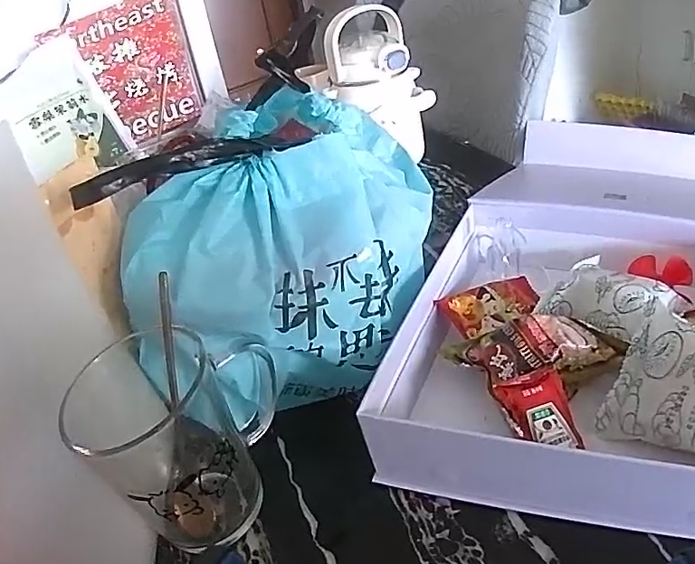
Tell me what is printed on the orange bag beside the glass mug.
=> The bag beside the glass mug is light blue rather than orange, and it has dark Chinese characters printed on it.
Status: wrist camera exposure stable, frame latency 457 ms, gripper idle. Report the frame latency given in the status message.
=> The frame latency is 457 ms.
What margin of depth does the spot at pixel 544,107 have over the open white box at pixel 567,483?
=> 0.39 m.
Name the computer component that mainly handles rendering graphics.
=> The GPU (graphics processing unit)
The spot at pixel 169,357 is how far from the camera?
=> 0.29 m.
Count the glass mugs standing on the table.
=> One glass mug
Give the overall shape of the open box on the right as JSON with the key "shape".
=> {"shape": "rectangular"}
